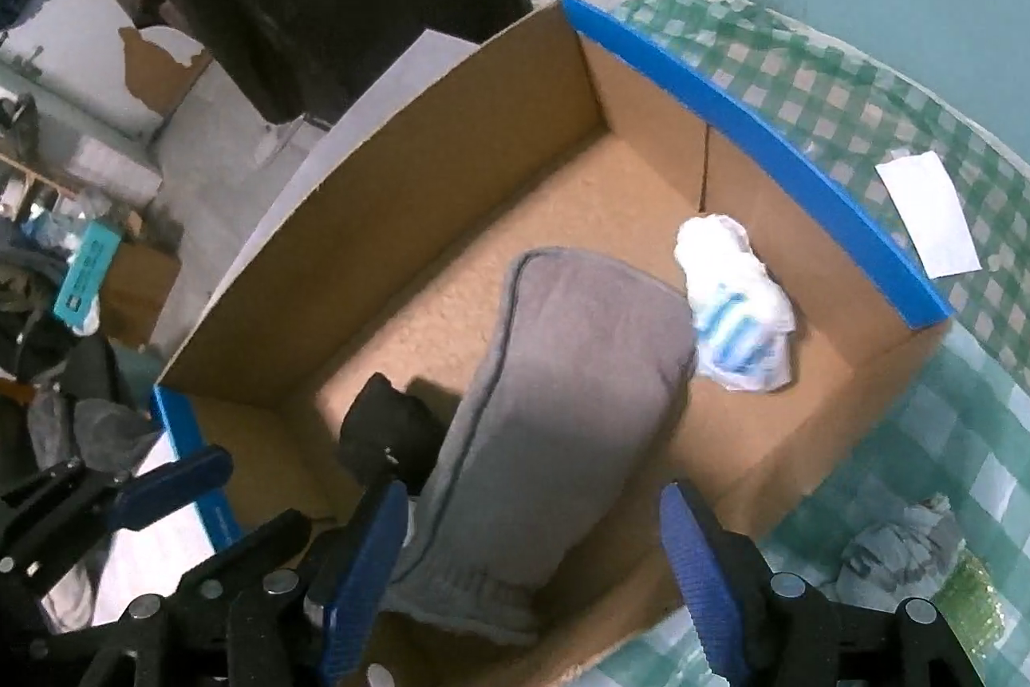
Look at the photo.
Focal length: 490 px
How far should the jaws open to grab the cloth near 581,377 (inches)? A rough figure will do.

~4 inches

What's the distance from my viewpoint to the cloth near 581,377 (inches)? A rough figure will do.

~9 inches

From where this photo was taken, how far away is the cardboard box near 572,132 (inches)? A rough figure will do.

~11 inches

